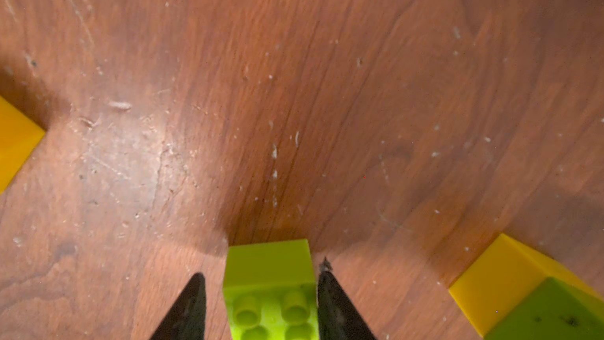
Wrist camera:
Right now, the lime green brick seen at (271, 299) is 8 mm from the gripper tips.
